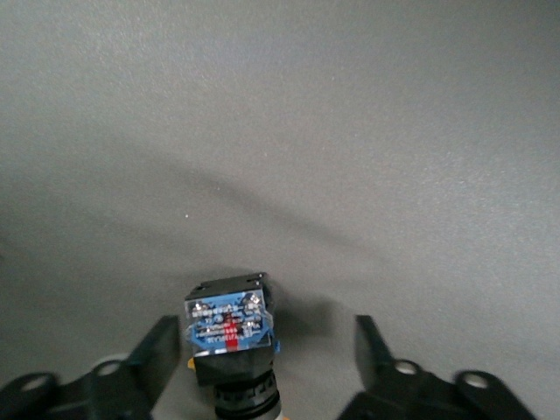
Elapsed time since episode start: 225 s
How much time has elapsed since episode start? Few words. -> 225 s elapsed
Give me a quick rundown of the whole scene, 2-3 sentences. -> A plain grey surface fills most of the view. At the bottom, a small black component with a clear housing showing blue and red inside sits between two black gripper fingers. Soft shadows fall across the surface.
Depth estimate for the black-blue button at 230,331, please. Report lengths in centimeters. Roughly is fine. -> 14 centimetres.
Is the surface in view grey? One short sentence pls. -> Yes, the surface is grey.
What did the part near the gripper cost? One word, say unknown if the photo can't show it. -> Unknown
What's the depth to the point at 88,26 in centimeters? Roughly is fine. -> 15 centimetres.
